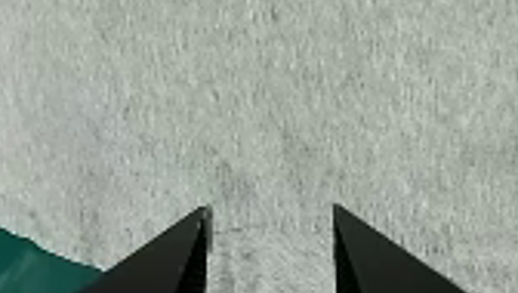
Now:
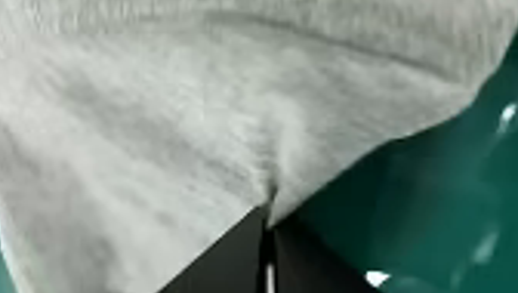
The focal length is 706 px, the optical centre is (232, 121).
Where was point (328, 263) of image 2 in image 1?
on the gripper
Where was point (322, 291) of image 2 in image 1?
on the gripper
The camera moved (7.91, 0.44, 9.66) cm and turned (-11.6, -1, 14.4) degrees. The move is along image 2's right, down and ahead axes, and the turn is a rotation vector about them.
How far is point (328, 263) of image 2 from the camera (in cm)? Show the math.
In image 1: it moves with the camera, so can't triangulate
Depth by eye ≈ 13.1 cm
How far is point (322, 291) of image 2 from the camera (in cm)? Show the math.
In image 1: it moves with the camera, so can't triangulate
Depth by eye ≈ 11.9 cm
